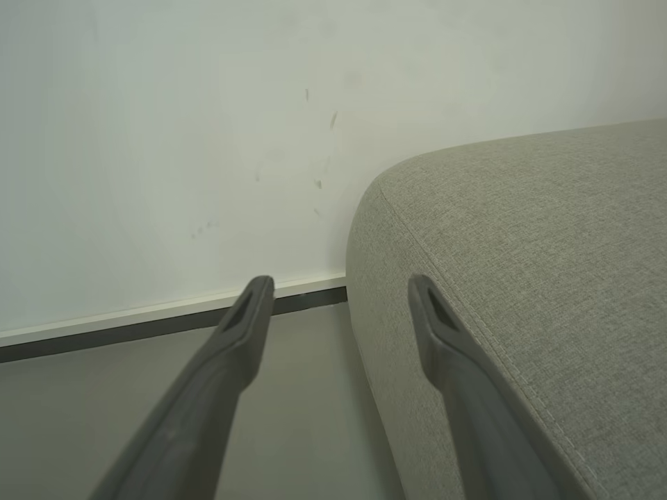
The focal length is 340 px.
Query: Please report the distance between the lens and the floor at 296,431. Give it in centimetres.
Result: Approximately 45.1 cm.
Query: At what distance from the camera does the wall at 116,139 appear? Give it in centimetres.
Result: Approximately 44.6 cm.
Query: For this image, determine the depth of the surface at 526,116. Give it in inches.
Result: Approximately 19.8 in.
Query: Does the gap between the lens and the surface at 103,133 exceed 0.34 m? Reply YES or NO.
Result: YES.
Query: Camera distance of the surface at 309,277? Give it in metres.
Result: Approximately 0.599 m.
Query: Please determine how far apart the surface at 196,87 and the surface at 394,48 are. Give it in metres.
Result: Approximately 0.251 m.
